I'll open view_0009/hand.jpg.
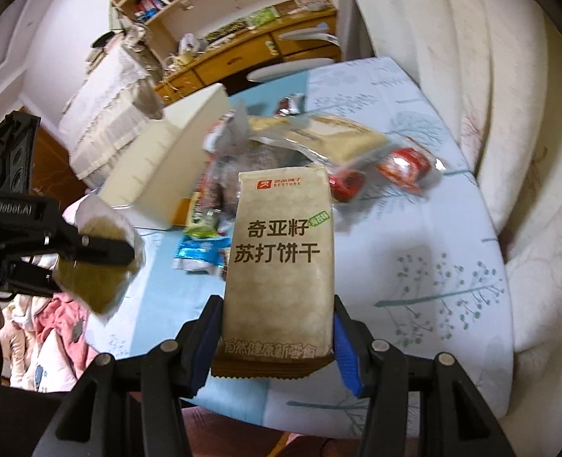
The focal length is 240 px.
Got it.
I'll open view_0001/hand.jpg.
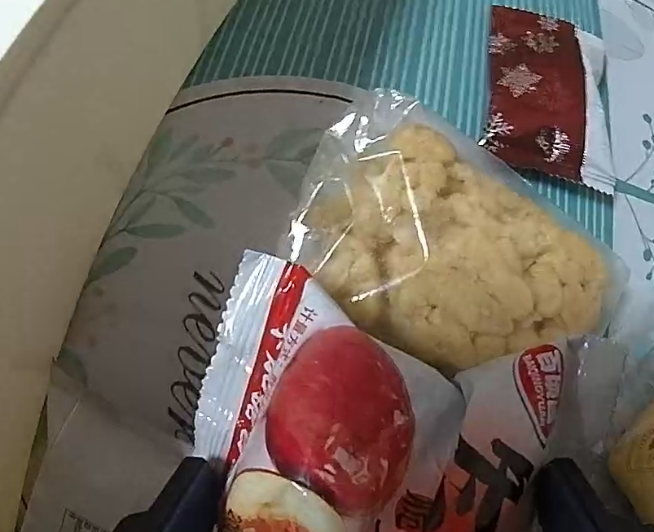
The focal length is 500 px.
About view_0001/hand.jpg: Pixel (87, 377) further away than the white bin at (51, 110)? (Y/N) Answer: Y
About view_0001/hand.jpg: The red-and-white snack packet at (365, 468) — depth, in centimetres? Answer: About 9.2 centimetres
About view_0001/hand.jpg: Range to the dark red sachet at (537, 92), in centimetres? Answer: About 16.0 centimetres
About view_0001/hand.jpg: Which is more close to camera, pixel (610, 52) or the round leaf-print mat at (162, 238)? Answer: The round leaf-print mat at (162, 238)
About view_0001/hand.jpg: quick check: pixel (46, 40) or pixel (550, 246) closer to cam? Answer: Pixel (46, 40)
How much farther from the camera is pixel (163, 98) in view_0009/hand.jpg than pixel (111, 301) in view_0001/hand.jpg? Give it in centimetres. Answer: 108.7 centimetres
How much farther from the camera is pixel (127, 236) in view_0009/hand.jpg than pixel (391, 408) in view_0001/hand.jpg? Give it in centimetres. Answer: 3.3 centimetres
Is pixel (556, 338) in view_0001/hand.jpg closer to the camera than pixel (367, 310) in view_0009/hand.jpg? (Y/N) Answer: Y
